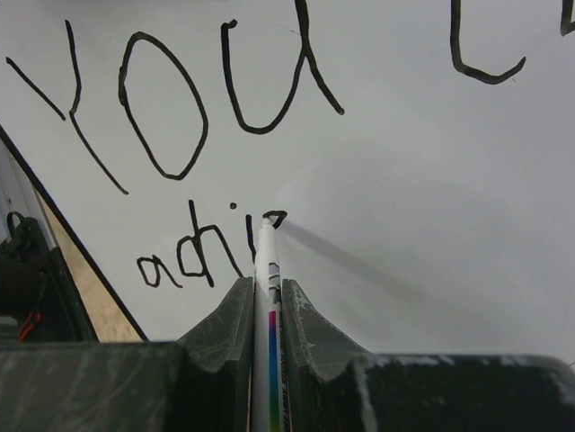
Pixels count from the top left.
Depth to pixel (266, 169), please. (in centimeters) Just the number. 18.1
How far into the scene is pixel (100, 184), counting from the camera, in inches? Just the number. 8.2
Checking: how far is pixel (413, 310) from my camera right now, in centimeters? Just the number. 20.3
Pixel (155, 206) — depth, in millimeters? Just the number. 209
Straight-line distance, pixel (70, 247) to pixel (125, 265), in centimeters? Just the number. 26.7
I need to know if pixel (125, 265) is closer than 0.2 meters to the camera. No
